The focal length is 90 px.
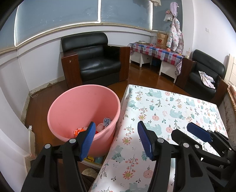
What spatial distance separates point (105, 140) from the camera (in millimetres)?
219

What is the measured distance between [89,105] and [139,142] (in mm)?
255

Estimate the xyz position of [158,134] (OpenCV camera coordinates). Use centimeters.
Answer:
(11.3, 9.3, 22.0)

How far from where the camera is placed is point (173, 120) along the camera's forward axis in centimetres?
25.2

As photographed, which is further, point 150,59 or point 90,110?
point 150,59

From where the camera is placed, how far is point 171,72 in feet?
4.759

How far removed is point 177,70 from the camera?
1226 millimetres

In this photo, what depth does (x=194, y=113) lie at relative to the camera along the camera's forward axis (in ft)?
0.870

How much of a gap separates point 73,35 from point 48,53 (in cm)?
52.2

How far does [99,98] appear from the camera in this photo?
34.9cm

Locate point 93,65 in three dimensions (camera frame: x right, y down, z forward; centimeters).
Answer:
(-29.2, -43.1, 104.1)

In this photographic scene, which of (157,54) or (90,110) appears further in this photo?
(157,54)

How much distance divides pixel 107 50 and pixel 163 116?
4.378 ft

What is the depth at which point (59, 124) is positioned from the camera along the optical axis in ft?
0.826

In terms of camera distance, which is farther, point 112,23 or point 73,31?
point 112,23

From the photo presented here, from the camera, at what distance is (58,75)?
4.655 feet

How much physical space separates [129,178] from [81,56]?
1.460 metres
